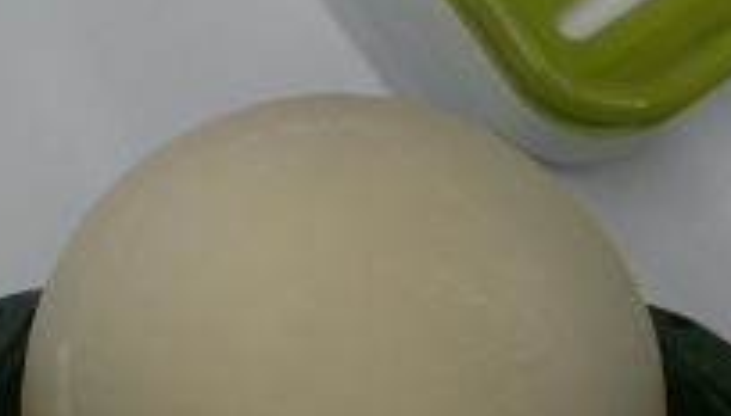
| round cream soap ball in view | true |
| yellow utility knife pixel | not in this picture |
